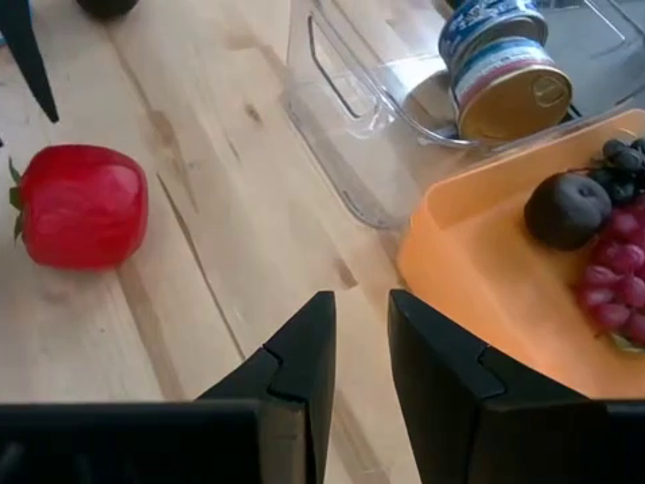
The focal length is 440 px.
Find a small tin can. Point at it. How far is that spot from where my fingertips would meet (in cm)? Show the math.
Where the fingertips would meet: pixel (371, 314), depth ~ 10.9 cm
Small tin can: pixel (509, 82), depth ~ 31.0 cm
Ahead = object depth - fingertip depth = 31.0 - 10.9 = 20.1 cm
Right of the fingertips ~ 11.8 cm
Down from the fingertips ~ -13.0 cm
Total distance = sqrt(ahead**2 + right**2 + down**2) = sqrt(20.1**2 + 11.8**2 + (-13.0)**2) = 26.7 cm
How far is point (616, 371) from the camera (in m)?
0.30
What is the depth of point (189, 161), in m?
0.30
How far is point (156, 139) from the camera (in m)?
0.30
